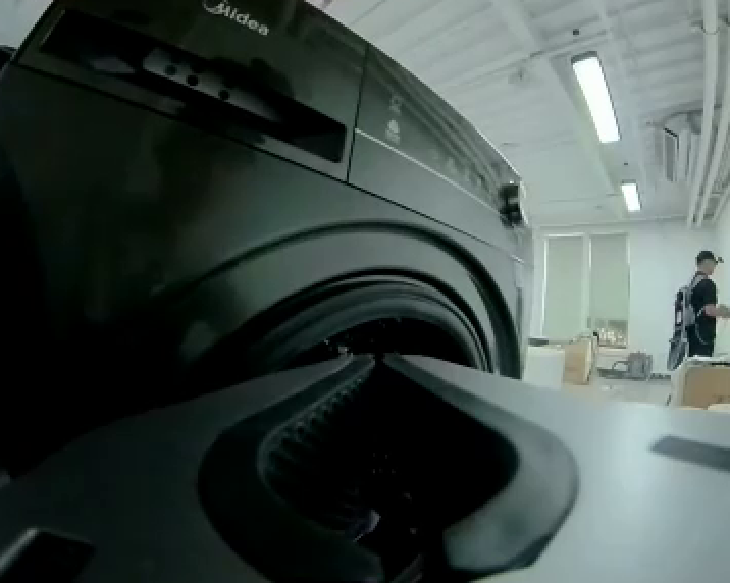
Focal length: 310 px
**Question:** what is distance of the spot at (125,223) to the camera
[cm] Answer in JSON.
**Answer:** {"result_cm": 11.8}

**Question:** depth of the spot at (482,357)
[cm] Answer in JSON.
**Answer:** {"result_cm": 34.4}

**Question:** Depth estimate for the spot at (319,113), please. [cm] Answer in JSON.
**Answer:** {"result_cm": 17.3}

